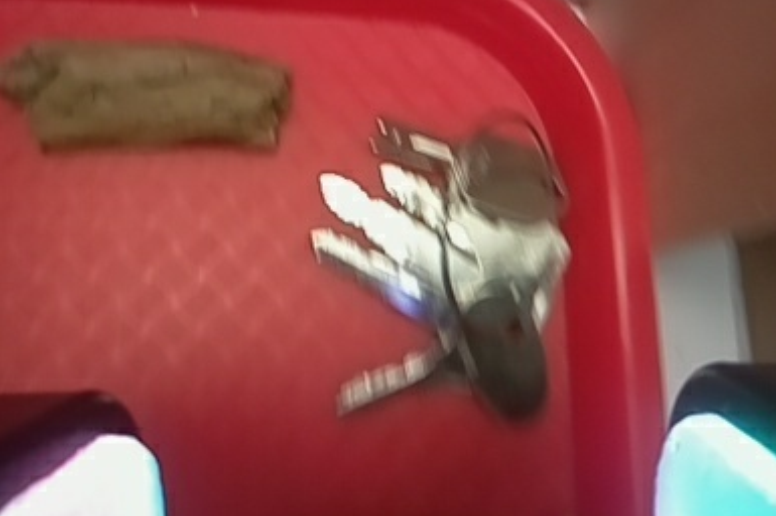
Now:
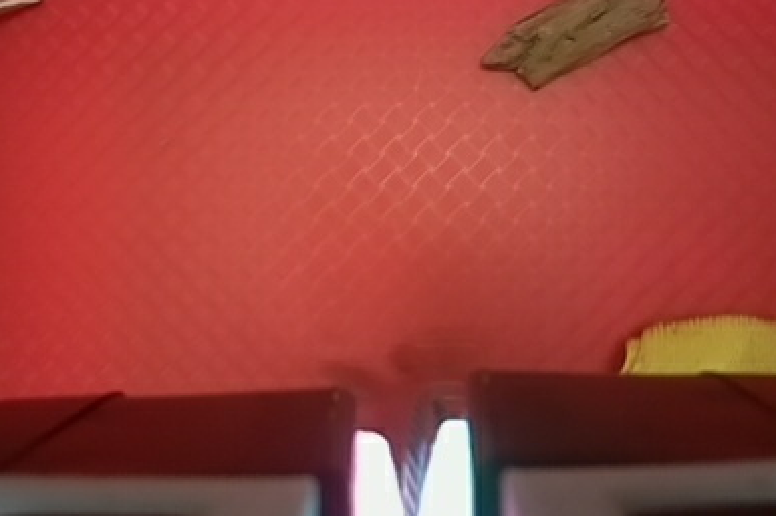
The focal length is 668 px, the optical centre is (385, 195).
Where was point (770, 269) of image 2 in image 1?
[436, 445]
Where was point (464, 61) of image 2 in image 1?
out of view
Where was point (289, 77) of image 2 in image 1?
out of view
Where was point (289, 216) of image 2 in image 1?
out of view
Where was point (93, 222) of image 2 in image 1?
out of view
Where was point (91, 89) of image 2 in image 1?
out of view
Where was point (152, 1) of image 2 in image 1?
out of view
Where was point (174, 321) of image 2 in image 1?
out of view
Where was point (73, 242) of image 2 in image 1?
out of view
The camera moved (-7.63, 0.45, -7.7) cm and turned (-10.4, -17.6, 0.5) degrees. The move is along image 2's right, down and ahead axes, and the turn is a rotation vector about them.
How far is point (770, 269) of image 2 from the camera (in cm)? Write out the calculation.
In image 1: (436, 445)
Lens distortion: too large to triangulate
Estimated depth ≈ 23.1 cm
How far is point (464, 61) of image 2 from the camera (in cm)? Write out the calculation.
In image 1: out of view, so can't triangulate
Estimated depth ≈ 23.6 cm
